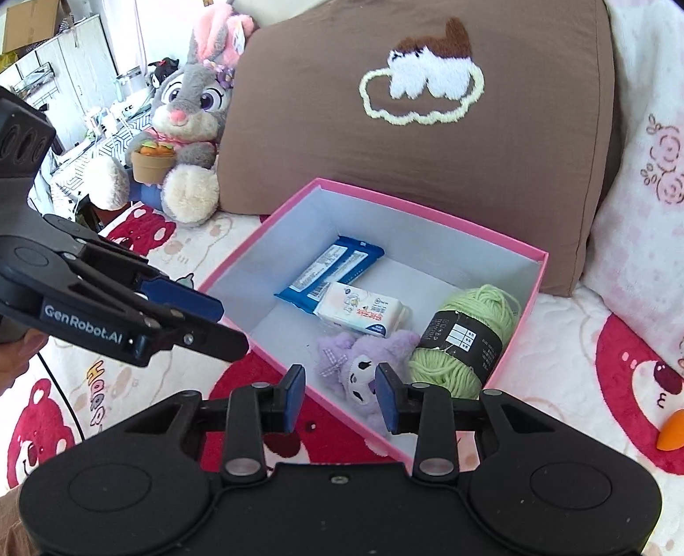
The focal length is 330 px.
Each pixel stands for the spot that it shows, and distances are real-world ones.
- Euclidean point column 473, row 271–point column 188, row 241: 51 centimeters
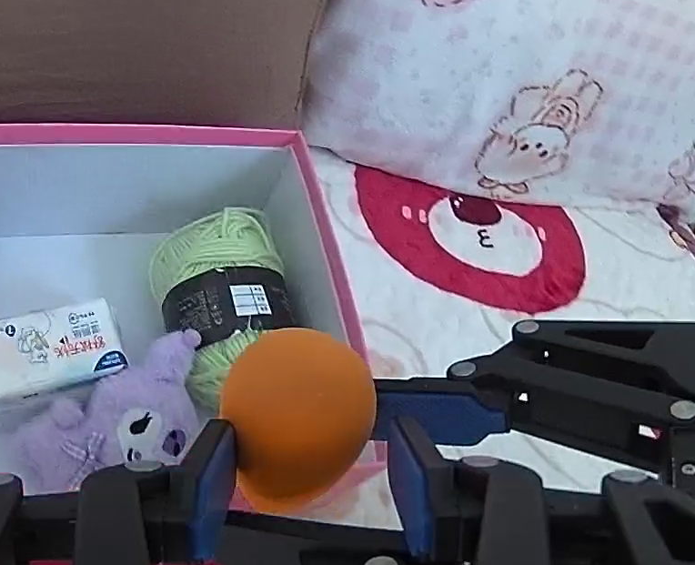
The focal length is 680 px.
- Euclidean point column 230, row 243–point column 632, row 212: 47 centimeters
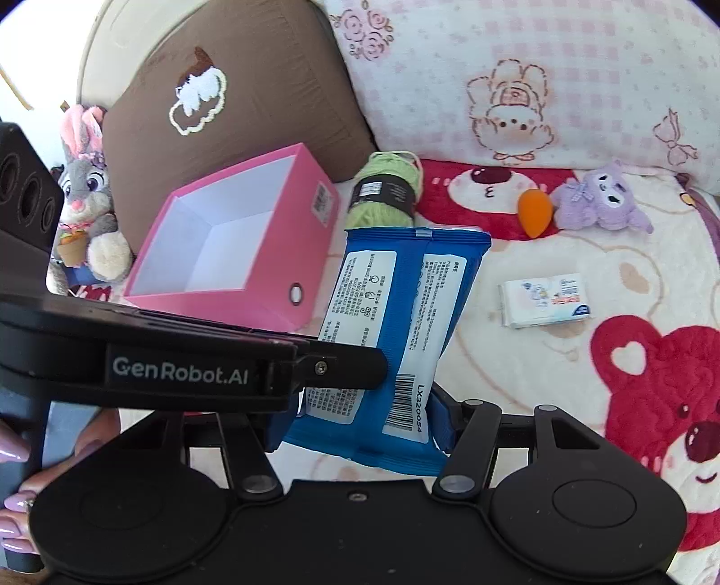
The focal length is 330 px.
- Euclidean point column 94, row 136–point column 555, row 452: 101 centimeters
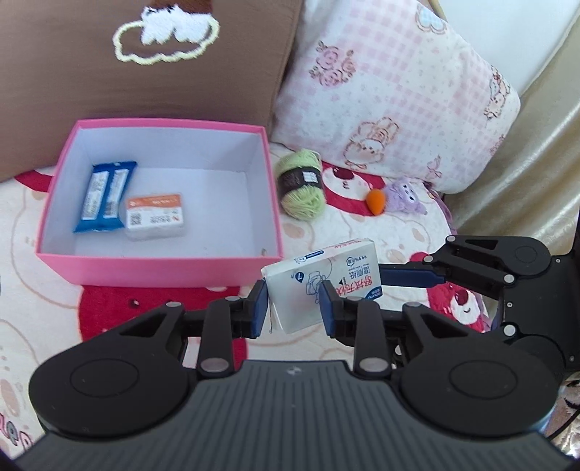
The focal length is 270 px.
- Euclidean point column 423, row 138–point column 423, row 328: 57 centimeters
